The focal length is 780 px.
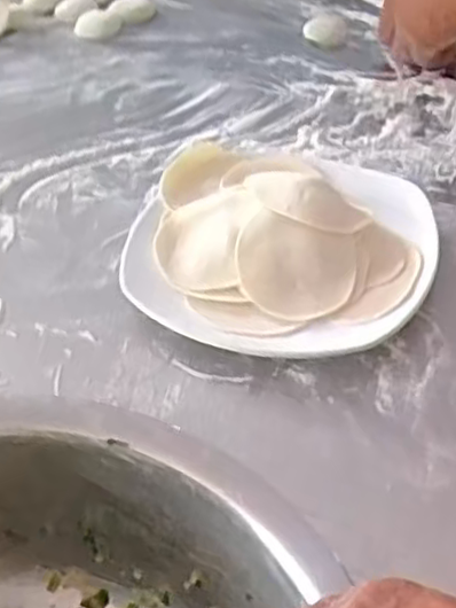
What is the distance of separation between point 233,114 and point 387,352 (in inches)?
10.74

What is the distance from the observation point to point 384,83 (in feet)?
2.129

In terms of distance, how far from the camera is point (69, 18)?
0.748m

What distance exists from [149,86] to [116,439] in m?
0.432

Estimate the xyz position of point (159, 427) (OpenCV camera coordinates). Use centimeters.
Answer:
(-2.5, 4.7, 29.4)

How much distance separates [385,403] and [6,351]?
0.210 metres

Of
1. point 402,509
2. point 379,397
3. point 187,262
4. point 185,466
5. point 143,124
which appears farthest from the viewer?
point 143,124

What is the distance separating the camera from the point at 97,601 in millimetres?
319

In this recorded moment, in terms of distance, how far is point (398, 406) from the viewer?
40.1cm

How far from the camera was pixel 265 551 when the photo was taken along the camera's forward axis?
10.36 inches

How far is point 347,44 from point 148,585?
1.750 feet

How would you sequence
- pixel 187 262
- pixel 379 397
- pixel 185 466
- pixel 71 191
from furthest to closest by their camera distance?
pixel 71 191
pixel 187 262
pixel 379 397
pixel 185 466

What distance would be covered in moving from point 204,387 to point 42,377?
8.7 cm

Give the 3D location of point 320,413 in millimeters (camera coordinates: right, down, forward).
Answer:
(48, 57, 399)

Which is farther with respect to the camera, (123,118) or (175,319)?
(123,118)

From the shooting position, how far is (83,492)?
30.9cm

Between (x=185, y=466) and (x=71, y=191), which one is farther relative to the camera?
(x=71, y=191)

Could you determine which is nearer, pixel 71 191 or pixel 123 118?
pixel 71 191

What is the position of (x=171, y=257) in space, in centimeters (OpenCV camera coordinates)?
(-3.2, -2.6, 47.1)

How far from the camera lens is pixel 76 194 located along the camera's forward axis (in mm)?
556

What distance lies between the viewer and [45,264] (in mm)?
502

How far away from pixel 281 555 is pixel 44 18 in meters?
0.621

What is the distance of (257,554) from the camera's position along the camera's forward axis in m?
0.266
